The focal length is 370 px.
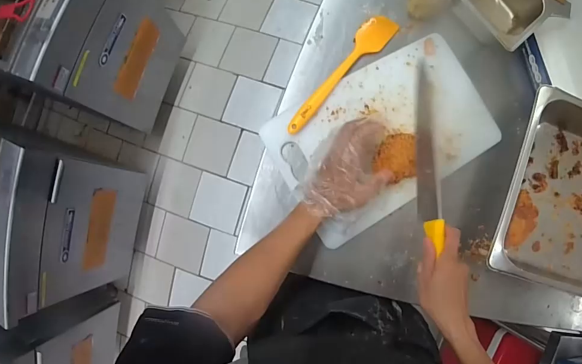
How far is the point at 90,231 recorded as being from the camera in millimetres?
929

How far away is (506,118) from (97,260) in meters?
1.104

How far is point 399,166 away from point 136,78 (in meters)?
0.865

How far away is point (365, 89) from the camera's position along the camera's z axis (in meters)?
0.583

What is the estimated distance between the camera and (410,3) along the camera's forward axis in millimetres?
587

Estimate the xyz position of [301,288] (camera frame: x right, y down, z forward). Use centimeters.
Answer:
(1.2, 17.0, 57.6)

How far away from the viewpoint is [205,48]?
1381mm

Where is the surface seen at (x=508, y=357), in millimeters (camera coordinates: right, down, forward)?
(568, 499, 804)

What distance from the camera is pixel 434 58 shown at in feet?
1.884

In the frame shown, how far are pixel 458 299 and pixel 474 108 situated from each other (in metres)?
0.337

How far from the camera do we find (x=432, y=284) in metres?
0.444

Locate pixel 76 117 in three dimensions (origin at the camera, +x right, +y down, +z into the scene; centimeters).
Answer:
(-94.8, -25.6, 137.7)

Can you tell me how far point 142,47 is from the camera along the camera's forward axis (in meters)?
1.003

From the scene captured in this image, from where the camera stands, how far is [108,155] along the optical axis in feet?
4.502

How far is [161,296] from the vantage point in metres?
1.339
